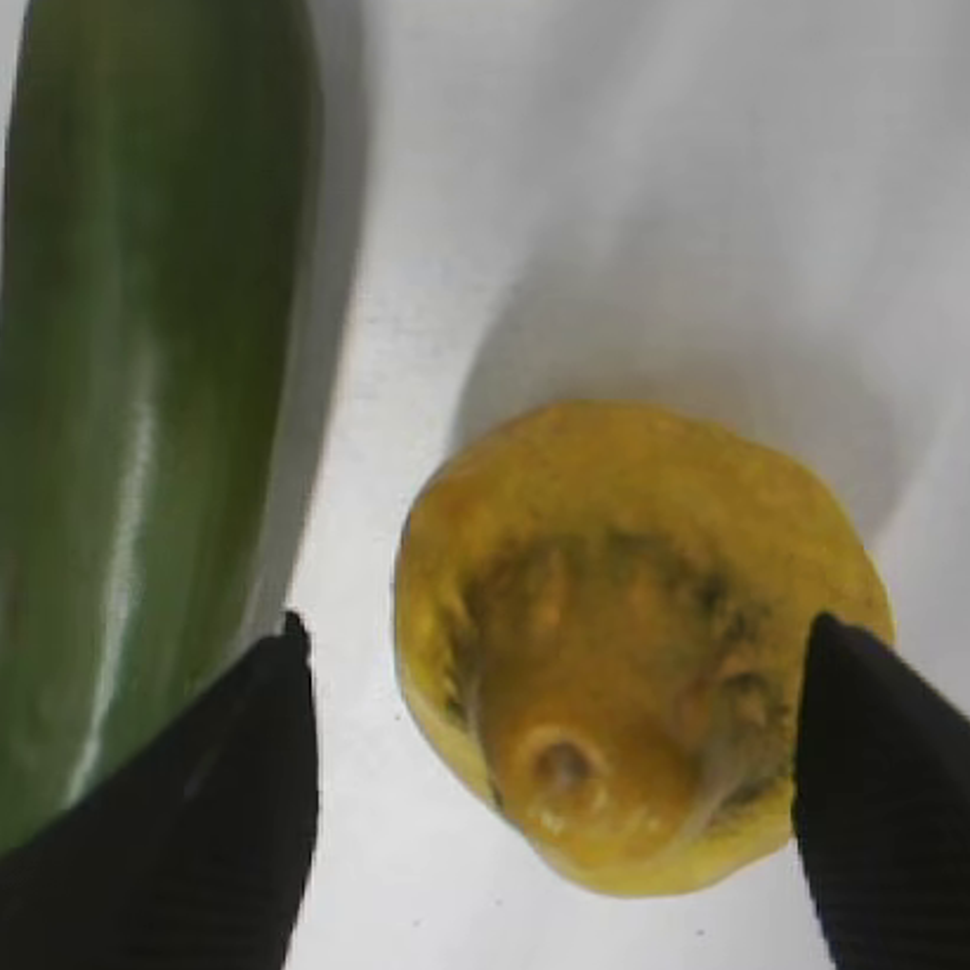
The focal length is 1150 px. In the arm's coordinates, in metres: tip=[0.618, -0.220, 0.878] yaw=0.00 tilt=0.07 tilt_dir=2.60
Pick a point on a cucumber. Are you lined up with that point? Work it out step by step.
Cucumber: at (166, 107)
Where the gripper would land: (556, 707)
Offset right in the picture: about -0.050 m
Offset up in the picture: about 0.055 m
Picture right, in the arm's axes = (cos(yaw), sin(yaw)) = (cos(0.00), sin(0.00)) = (1.000, 0.000)
Picture up, in the arm's axes = (-sin(yaw), cos(yaw)) = (0.000, 1.000)
Move = offset right * picture right + offset up * picture up = -0.050 * (1.000, 0.000) + 0.055 * (0.000, 1.000) = (-0.050, 0.055) m
New position = tip + move = (0.618, -0.220) + (-0.050, 0.055) = (0.568, -0.165) m
Length of the move = sqrt((-0.050)^2 + 0.055^2) = 0.074 m
Lined up (within 0.02 m)? 0.074 >= 0.02, so no
